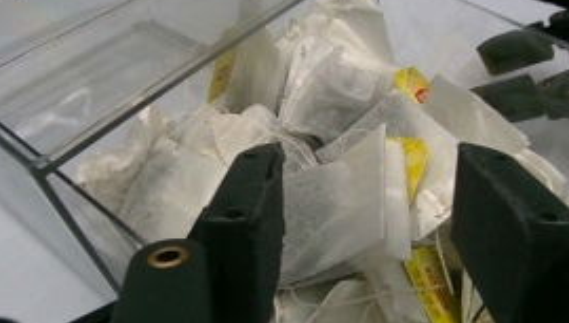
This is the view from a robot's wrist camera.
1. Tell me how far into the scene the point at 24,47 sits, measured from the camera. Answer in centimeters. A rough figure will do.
29 cm
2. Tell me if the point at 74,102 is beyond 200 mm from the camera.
Yes
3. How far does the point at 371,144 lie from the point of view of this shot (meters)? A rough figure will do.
0.13 m
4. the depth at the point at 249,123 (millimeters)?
171 mm
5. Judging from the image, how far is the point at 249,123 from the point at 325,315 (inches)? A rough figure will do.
3 in
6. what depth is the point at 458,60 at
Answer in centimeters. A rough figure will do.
19 cm
